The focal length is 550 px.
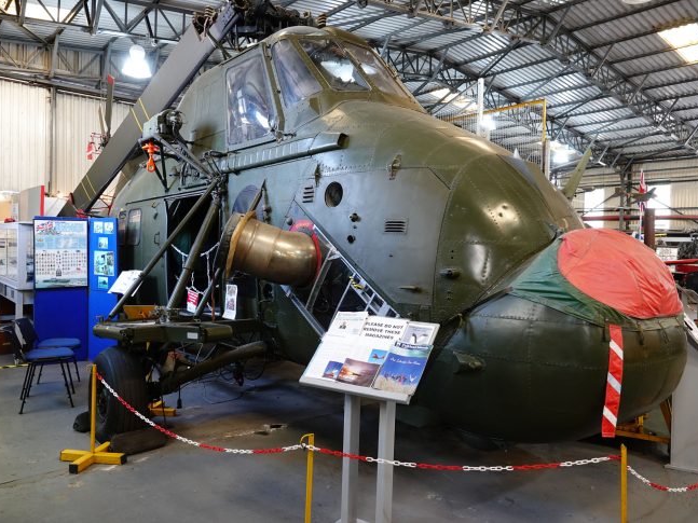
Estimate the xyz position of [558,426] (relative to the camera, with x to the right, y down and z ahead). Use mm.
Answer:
(1340, 1057, 3507)

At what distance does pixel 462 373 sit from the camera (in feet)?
12.0

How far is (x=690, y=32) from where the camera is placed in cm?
1828

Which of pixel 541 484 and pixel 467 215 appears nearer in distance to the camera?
pixel 467 215

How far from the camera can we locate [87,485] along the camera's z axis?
4559 mm

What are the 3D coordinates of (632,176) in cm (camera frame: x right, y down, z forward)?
(1873, -563, 3619)

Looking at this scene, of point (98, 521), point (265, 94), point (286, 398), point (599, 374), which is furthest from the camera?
point (286, 398)

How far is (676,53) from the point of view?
2005cm

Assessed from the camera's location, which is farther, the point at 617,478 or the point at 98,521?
the point at 617,478

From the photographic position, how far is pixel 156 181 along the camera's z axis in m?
7.90

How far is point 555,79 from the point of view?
75.7 ft

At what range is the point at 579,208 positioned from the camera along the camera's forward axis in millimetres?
37391

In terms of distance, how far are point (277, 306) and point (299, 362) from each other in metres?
0.57

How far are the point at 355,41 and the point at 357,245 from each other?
2.82m

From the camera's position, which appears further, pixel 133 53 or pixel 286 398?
pixel 133 53

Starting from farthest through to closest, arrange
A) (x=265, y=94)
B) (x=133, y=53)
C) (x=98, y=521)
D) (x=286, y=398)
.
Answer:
(x=133, y=53) → (x=286, y=398) → (x=265, y=94) → (x=98, y=521)

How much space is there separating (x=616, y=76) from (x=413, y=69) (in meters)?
8.44

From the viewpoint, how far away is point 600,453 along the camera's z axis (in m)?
5.65

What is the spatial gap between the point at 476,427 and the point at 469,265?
1.11m

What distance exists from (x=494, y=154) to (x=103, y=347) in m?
7.44

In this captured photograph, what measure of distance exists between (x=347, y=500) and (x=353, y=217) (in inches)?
83.0

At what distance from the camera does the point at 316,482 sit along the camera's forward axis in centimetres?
462

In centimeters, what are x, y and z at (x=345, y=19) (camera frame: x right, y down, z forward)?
(-10, -782, 1767)
